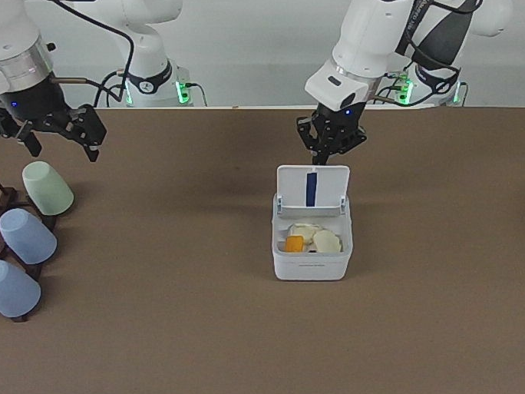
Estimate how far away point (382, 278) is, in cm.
96.2
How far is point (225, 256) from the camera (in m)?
0.99
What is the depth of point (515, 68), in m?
1.96
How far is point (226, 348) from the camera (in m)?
0.87
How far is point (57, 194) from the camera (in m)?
0.98
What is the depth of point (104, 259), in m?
0.97
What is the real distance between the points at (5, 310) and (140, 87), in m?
0.67
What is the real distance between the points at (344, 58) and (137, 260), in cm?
58.9
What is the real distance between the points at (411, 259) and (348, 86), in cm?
44.3
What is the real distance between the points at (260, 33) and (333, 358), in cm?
131.7
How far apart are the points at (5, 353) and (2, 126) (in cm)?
43.8
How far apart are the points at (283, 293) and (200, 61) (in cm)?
123.6
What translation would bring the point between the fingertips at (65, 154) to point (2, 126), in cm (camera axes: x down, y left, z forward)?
-3.5, 5.9, -6.4
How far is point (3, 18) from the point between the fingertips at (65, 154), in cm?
26.3
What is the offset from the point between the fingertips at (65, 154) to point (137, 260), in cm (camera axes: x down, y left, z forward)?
19.6, -3.4, 23.2
